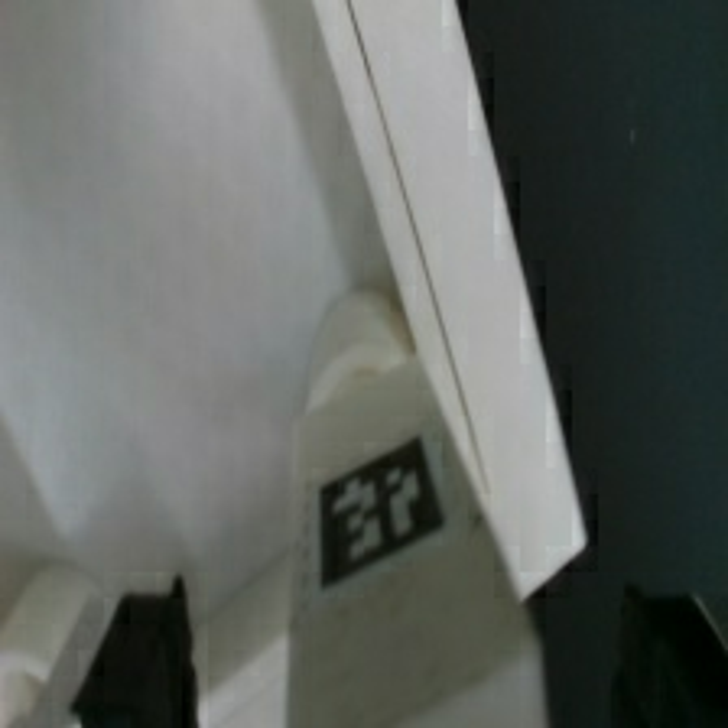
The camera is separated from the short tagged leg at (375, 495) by 0.10m.
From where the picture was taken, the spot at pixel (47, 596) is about 0.17m away.
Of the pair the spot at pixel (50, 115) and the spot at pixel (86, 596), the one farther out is the spot at pixel (86, 596).
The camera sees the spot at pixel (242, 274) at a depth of 0.15m.
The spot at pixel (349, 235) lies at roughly 0.15m from the camera.
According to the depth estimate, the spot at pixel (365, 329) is 0.14m from the camera.
